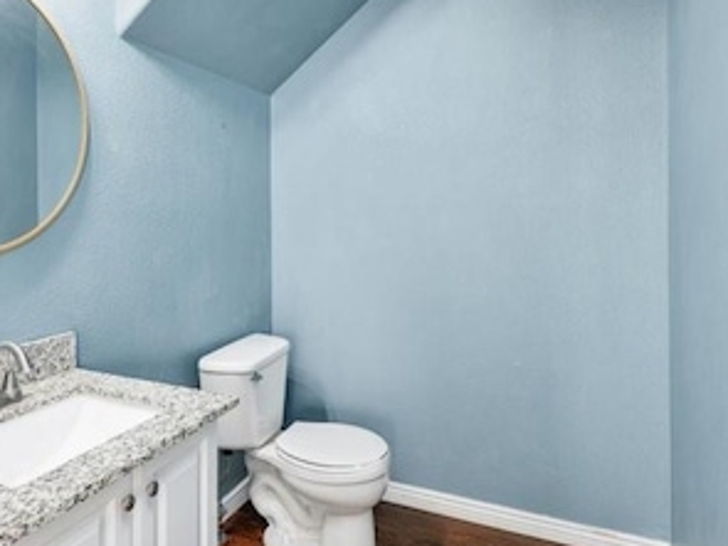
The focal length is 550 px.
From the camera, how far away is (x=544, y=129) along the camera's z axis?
2240 millimetres

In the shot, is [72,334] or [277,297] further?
[277,297]

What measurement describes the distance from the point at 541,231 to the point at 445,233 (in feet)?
1.18

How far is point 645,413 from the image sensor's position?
7.45ft

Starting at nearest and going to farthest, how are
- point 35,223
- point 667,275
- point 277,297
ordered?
point 35,223, point 667,275, point 277,297

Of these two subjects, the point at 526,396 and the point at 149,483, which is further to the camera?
the point at 526,396

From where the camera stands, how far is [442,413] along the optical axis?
2.46 meters

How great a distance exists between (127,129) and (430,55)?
131 centimetres

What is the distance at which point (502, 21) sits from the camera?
87.9 inches

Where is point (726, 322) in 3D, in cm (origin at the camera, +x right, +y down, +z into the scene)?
(83, 10, 150)

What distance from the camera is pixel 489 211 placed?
2.32 meters

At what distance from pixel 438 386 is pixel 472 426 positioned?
197mm

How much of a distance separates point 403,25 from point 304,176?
773 millimetres

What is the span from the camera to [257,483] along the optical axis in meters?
2.22

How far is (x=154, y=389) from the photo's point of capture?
1.37 metres

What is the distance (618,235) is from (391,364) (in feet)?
3.31

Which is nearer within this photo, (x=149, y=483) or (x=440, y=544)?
(x=149, y=483)

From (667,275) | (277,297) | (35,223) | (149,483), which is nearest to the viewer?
(149,483)

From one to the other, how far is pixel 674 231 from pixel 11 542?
82.5 inches

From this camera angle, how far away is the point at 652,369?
2249 millimetres

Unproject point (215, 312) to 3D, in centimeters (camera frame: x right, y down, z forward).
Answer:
(-62, 15, 219)

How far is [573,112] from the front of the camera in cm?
221

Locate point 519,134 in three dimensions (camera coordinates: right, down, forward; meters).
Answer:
(0.58, -0.56, 2.26)
